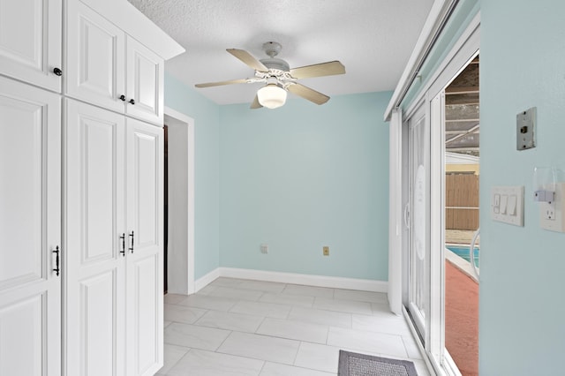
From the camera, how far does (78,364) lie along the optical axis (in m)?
1.33

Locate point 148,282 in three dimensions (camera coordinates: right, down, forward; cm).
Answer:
(-89, 62, 183)

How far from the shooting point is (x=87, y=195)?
54.4 inches

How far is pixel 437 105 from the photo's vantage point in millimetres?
1961

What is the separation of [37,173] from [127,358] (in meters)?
1.18

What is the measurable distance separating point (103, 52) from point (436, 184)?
220cm

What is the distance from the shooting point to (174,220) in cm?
352

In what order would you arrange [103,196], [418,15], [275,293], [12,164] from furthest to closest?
[275,293] → [418,15] → [103,196] → [12,164]

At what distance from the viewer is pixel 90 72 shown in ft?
4.57

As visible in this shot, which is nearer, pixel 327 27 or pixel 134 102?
pixel 134 102

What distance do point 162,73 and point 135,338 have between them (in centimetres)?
176

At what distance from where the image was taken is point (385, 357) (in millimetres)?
2178

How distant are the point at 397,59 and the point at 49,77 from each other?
272cm

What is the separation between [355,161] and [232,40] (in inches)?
83.9

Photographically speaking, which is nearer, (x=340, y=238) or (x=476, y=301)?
(x=476, y=301)

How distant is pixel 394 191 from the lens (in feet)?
9.77

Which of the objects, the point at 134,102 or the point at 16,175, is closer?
the point at 16,175

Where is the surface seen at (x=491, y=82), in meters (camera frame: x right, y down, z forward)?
(0.81, -0.41, 1.07)

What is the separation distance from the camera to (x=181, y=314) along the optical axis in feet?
9.59

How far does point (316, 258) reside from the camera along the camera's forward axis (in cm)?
380

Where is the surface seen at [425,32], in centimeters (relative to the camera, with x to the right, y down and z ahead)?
(78, -85, 151)

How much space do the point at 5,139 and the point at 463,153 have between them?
2.40 m

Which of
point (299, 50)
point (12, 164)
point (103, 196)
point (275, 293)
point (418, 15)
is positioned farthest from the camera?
point (275, 293)
